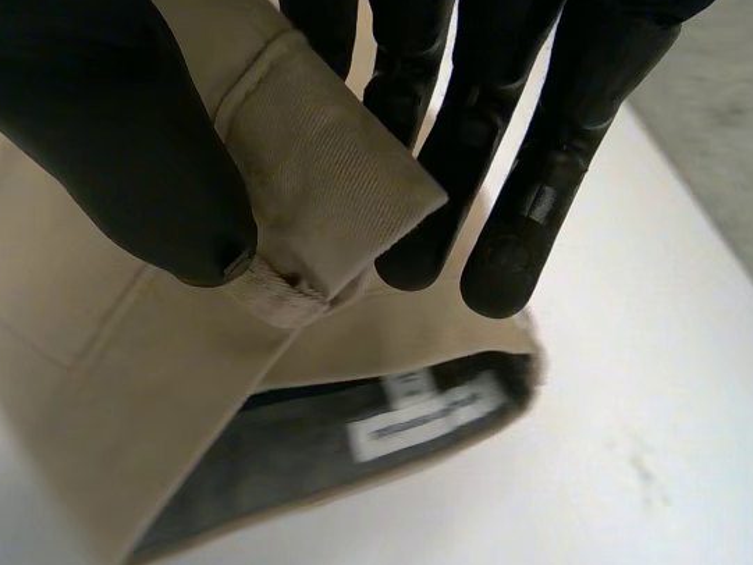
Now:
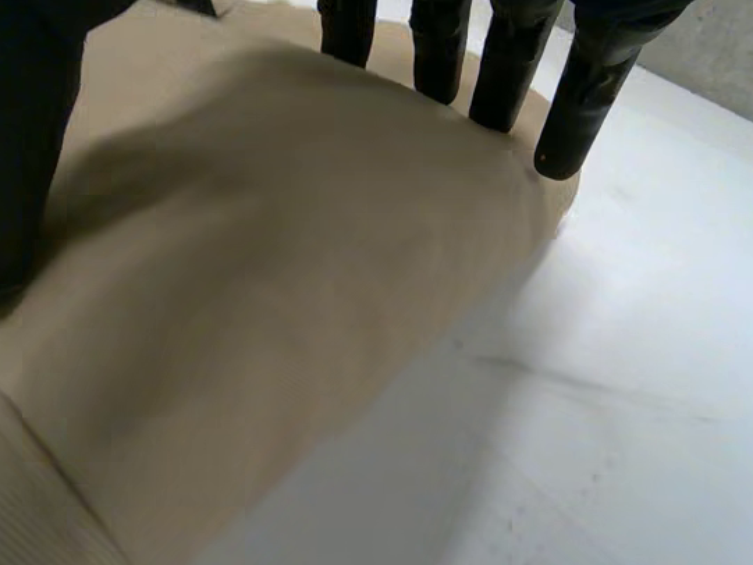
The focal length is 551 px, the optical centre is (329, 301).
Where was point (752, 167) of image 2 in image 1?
[620, 188]
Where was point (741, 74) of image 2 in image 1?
[668, 110]
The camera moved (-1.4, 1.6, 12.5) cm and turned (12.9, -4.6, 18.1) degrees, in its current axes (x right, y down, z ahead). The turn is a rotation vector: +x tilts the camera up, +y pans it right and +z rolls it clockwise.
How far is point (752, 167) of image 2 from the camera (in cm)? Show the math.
Match in image 1: (620, 188)
Lens distortion: small
Corrected for the turn = (620, 188) rotated by (-12.9, 4.6, -18.1) degrees = (634, 218)
Shift in x = 634 − 752 = -118 px
Pixels from centre = 634 − 329 = 305 px
Depth = (focal length × move right − pixels from centre × move ahead) / shift = (551 × (-1.4) − 305 × 12.5) / (-118) = (-771.4 − 3812.5) / (-118) = -4583.9 / (-118) = 38.8 cm
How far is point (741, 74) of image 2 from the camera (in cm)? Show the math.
Match in image 1: (668, 110)
Lens distortion: small
Corrected for the turn = (668, 110) rotated by (-12.9, 4.6, -18.1) degrees = (647, 135)
Shift in x = 647 − 741 = -94 px
Pixels from centre = 647 − 329 = 318 px
Depth = (focal length × move right − pixels from centre × move ahead) / shift = (551 × (-1.4) − 318 × 12.5) / (-94) = (-771.4 − 3975) / (-94) = -4746.4 / (-94) = 50.5 cm
